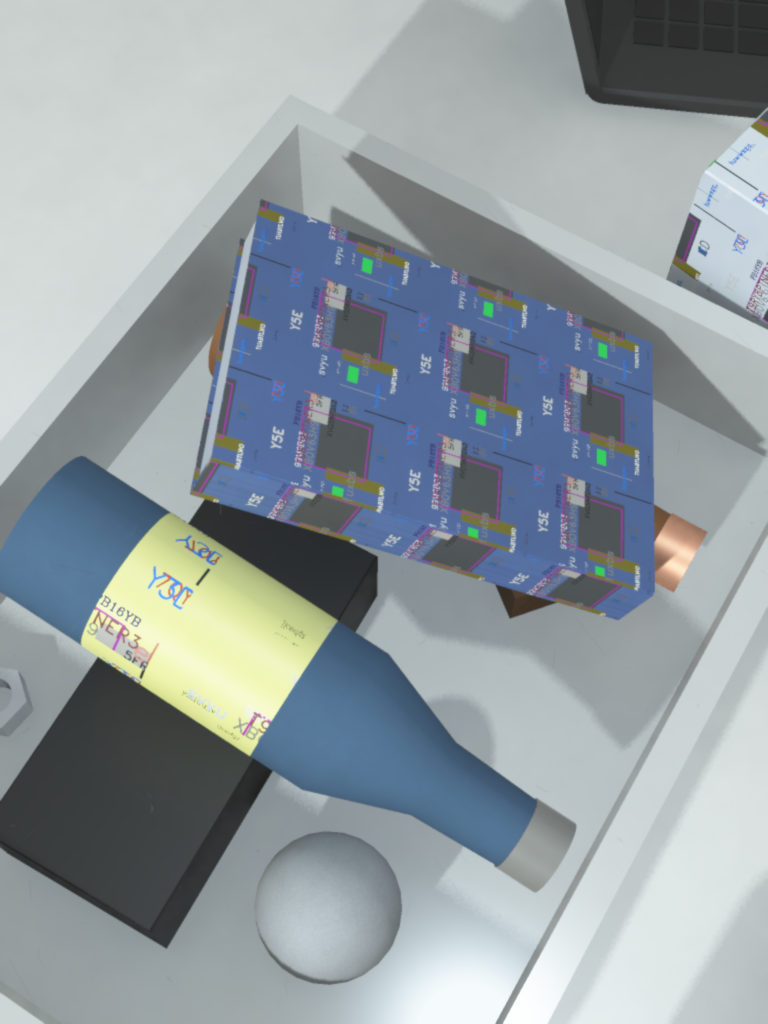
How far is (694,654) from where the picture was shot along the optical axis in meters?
0.60

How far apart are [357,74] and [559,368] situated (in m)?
0.27

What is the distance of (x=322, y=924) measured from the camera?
497mm

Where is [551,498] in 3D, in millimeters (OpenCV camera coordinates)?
(66, -5, 534)

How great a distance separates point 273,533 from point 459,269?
17.3cm

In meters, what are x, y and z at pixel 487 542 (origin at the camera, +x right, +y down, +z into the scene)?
(0.039, 0.011, 0.512)

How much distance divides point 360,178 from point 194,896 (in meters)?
0.33

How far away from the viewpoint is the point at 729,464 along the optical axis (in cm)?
64.0

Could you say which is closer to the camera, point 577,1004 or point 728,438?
point 577,1004

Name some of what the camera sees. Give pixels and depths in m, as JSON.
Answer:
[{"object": "bottle", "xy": [260, 666], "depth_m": 0.483}]

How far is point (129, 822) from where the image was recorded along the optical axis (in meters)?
0.52

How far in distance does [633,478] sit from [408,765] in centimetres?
15.5

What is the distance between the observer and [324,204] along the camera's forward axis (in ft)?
2.22

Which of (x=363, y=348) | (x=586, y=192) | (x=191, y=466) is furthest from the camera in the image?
(x=586, y=192)

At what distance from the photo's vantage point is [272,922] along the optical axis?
505mm

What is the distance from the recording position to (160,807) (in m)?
0.52

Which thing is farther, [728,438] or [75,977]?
[728,438]

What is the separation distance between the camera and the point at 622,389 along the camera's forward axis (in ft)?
1.89
